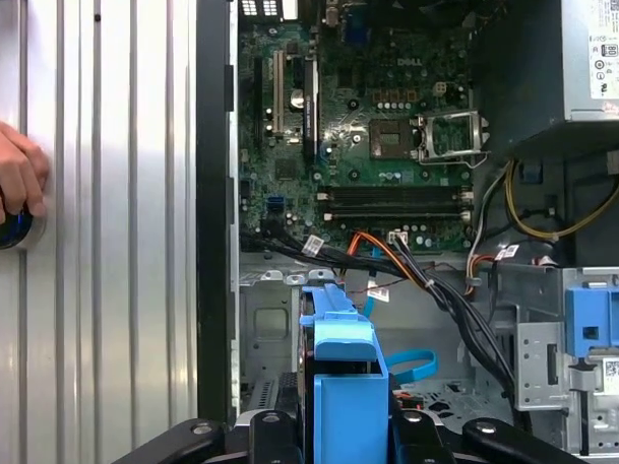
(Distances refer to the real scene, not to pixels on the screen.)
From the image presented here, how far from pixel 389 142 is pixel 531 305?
0.681ft

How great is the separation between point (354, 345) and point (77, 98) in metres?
0.46

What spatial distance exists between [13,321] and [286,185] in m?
0.33

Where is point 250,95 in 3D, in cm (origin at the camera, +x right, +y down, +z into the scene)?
(-6.2, -14.3, 42.3)

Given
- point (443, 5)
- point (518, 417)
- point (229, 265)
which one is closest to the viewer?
point (229, 265)

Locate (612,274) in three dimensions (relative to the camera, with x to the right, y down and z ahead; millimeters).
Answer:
(208, 29, 274)

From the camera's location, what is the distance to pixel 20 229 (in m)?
0.41

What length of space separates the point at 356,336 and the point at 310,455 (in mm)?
36

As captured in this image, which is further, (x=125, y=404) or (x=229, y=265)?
(x=125, y=404)

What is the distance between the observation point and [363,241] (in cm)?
39.4

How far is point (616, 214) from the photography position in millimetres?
357

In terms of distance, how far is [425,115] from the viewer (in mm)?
420

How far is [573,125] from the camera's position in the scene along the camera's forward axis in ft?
0.97

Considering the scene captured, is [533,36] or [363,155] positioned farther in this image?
[363,155]

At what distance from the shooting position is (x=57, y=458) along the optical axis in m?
0.42

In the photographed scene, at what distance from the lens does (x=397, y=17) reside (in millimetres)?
370

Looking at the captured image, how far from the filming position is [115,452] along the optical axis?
426 millimetres

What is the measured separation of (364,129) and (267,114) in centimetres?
10.2

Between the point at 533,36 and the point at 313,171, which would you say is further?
the point at 313,171

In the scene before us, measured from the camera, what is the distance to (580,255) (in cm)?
41.0

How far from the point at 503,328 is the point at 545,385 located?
0.16m

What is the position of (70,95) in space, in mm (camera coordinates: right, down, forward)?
(-263, -150, 440)

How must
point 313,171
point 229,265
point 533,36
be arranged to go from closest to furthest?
point 229,265 < point 533,36 < point 313,171
